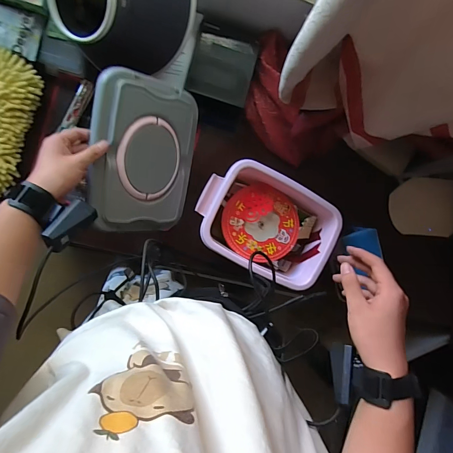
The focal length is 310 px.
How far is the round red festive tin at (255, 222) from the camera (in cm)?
63.4
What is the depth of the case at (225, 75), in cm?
60.4
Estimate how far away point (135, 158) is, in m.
0.511
